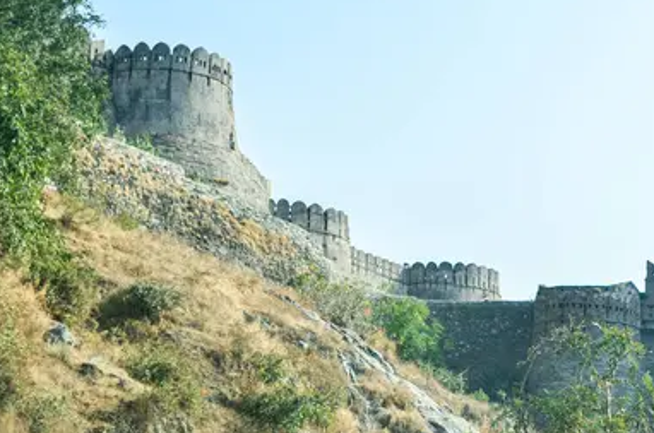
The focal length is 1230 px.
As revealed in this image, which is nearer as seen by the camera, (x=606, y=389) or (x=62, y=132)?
(x=606, y=389)

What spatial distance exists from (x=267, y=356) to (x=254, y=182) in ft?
62.6

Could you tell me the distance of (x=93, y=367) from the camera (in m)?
15.5

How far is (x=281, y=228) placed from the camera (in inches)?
1062

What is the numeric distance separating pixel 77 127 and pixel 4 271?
16.1ft

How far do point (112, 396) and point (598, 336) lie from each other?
77.3 ft

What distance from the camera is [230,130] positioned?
3653 centimetres

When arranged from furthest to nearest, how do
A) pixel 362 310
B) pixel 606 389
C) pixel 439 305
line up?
pixel 439 305 > pixel 362 310 > pixel 606 389

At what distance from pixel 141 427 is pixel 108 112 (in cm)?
2146

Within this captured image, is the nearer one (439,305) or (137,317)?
(137,317)

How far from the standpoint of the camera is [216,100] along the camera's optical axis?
3632 centimetres

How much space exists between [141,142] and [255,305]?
1155 cm

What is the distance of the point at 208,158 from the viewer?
35.3 metres

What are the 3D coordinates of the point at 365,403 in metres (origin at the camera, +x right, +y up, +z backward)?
(0.63, -3.08, -20.28)

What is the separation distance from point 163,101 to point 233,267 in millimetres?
12834

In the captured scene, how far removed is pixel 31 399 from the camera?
13.5 meters

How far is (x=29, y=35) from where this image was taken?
21.3 meters

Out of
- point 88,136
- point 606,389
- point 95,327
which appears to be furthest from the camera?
point 88,136

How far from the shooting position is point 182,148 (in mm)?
34925

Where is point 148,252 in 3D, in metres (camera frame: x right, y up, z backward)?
(-3.06, -0.62, -20.93)

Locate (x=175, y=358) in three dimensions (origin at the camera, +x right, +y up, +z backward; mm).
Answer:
(-2082, -1951, -16832)

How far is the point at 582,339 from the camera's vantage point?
12.4m
